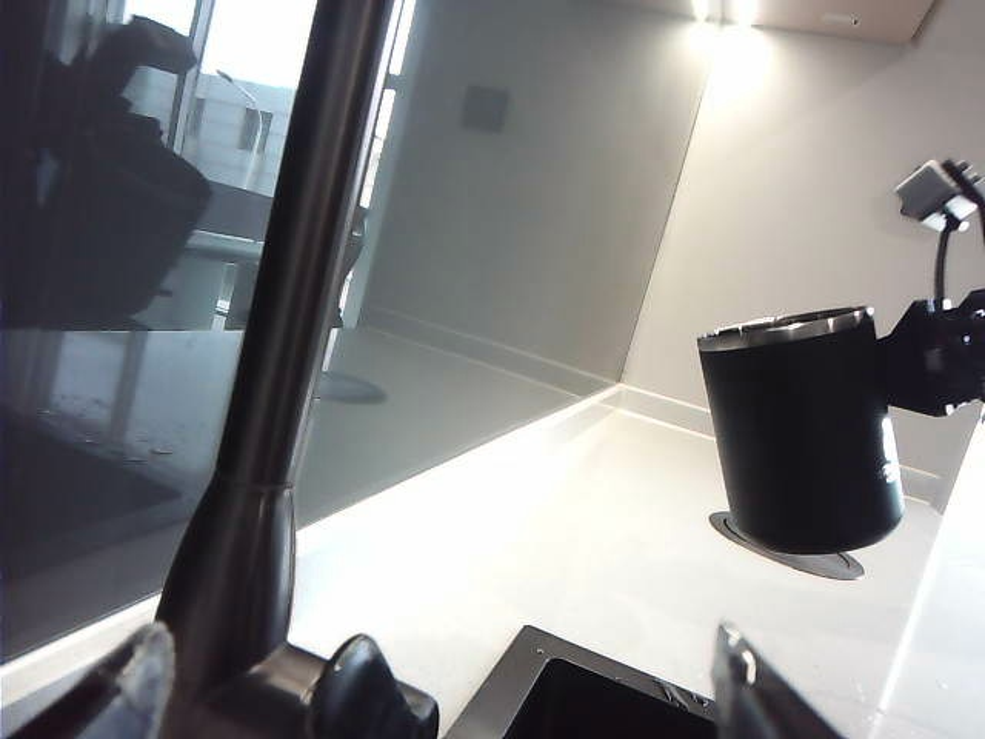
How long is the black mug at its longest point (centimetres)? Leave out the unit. 11.7
